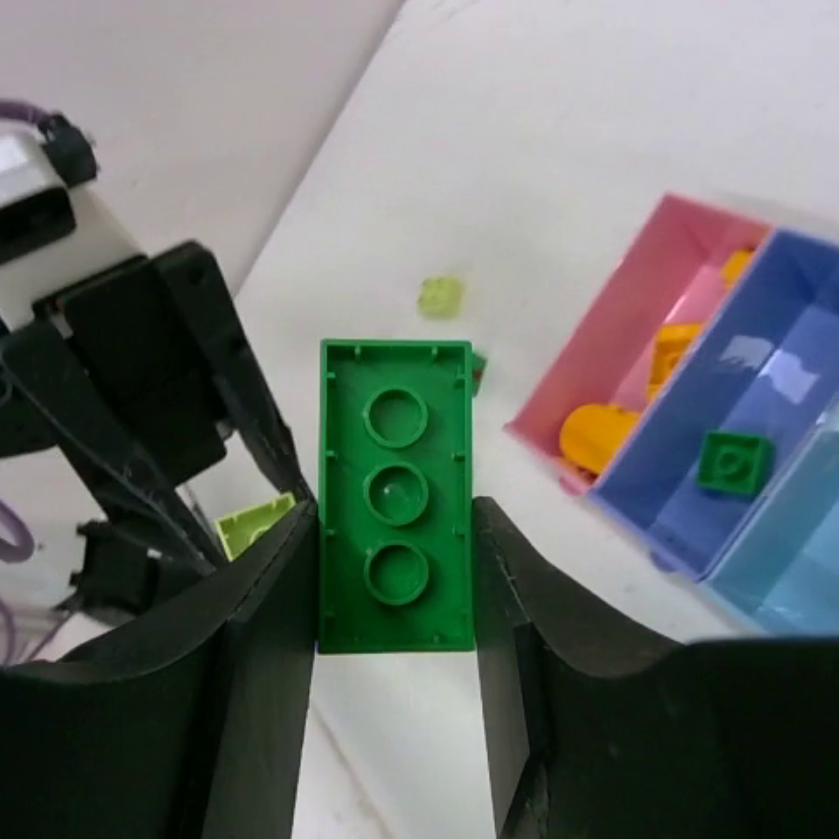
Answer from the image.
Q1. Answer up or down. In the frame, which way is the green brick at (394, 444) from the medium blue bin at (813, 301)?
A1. Down

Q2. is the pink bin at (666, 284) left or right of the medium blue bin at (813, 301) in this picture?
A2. Left

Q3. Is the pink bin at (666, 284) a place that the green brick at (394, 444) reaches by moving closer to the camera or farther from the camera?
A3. Farther

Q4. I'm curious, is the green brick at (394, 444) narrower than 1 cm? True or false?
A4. False

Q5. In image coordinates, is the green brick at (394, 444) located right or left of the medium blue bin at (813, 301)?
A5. Left

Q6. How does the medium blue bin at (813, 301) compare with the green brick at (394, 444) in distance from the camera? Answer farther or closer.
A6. Farther

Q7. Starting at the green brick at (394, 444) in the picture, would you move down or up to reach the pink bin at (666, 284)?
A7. Up

